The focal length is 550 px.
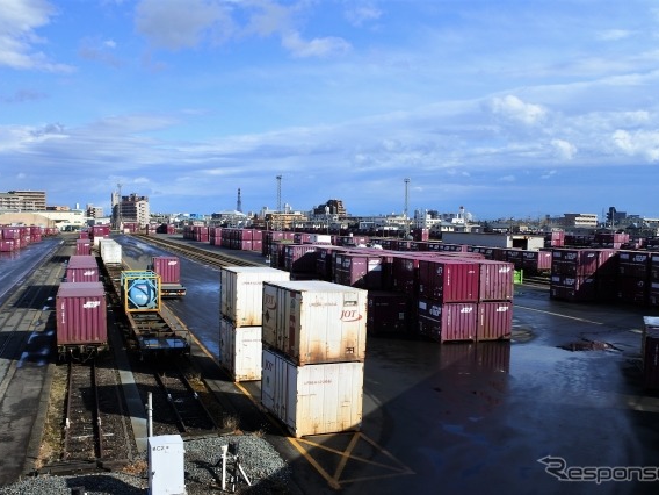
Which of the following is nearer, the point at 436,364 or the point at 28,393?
the point at 28,393

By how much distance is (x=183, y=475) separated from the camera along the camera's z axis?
12.5m

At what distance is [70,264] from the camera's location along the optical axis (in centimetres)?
4104

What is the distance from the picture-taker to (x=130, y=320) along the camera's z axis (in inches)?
1166

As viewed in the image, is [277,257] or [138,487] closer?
[138,487]

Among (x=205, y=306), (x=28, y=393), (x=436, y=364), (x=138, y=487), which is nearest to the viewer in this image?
(x=138, y=487)

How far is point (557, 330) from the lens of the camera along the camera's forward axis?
34302mm

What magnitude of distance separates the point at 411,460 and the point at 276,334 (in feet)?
18.7

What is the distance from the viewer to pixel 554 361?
26.4 m

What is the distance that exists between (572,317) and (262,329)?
2752cm

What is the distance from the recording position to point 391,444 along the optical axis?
1601 centimetres

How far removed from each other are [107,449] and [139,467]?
6.42 feet

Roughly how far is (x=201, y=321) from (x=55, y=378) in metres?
13.5

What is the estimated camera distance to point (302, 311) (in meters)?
16.3

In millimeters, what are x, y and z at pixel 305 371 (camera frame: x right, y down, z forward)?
(-703, 3636, 16285)

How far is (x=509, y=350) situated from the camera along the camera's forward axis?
94.7 ft

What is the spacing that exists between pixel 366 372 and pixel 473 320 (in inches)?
354

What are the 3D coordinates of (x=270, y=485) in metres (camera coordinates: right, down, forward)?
(-1.40, 5.65, 13.17)

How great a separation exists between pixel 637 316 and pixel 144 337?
33464 mm

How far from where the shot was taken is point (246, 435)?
52.1ft

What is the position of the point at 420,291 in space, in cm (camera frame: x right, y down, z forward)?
(523, 251, 3199)

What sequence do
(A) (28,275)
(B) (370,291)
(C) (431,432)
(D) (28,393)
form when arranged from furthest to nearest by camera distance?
(A) (28,275)
(B) (370,291)
(D) (28,393)
(C) (431,432)

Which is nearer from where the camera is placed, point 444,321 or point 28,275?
point 444,321
